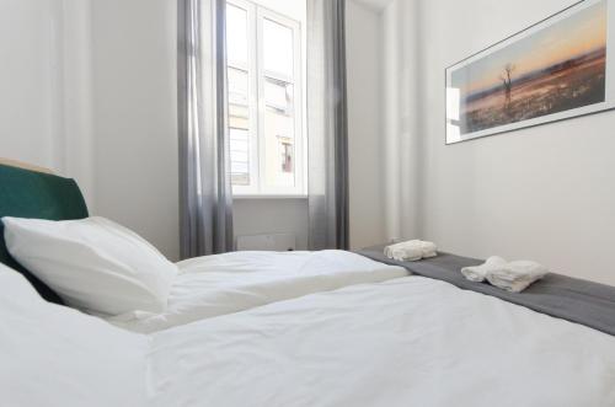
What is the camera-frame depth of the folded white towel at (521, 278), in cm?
88.4
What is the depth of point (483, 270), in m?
0.95
